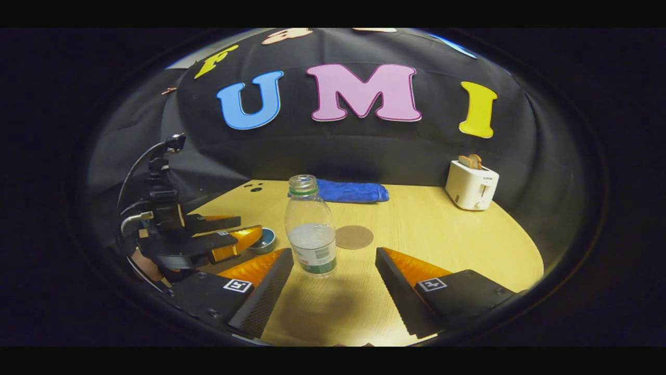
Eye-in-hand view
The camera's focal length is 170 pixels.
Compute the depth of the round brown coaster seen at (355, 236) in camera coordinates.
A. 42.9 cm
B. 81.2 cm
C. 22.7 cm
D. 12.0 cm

A.

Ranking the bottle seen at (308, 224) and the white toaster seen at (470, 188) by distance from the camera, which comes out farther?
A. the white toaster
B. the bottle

A.

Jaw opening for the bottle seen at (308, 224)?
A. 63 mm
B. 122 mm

A.

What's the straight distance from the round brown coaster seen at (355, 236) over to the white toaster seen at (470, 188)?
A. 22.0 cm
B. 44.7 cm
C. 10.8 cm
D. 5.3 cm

B.

